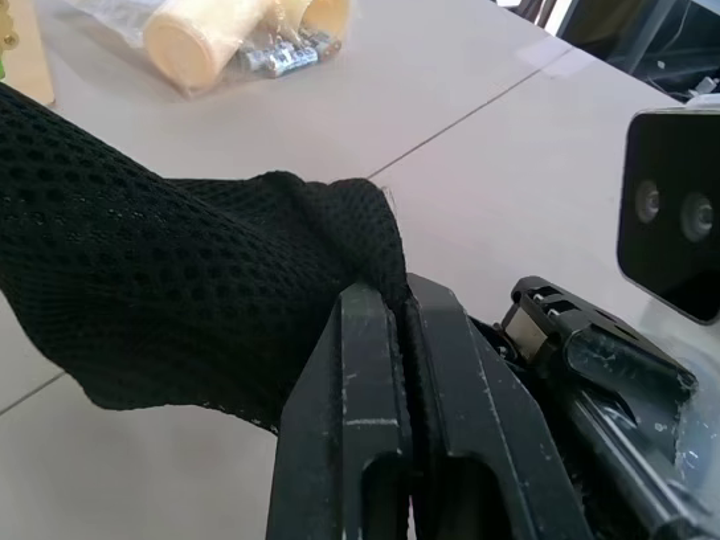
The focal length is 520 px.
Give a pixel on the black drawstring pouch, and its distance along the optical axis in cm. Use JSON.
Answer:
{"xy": [140, 291], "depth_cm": 8.8}

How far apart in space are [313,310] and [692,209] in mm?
71

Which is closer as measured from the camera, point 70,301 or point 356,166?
point 70,301

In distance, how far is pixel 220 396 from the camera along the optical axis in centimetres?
10.3

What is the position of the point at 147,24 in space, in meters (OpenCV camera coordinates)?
(-0.130, -0.151, 0.308)

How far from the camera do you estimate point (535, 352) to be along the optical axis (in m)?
0.103

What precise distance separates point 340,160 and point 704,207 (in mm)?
258

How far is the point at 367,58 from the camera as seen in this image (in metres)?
0.424

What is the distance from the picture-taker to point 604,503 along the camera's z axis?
7.6 centimetres

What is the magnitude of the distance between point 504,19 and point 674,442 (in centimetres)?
55.7

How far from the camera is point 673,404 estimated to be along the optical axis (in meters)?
0.091

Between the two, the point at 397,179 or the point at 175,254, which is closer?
the point at 175,254

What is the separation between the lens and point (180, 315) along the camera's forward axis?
0.091 metres

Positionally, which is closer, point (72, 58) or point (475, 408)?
point (475, 408)

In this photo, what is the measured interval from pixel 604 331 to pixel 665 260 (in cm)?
2.0

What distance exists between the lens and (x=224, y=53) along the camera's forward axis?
0.325 m

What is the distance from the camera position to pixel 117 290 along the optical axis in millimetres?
88

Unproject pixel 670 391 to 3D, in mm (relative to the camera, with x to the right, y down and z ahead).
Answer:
(53, 21, 92)
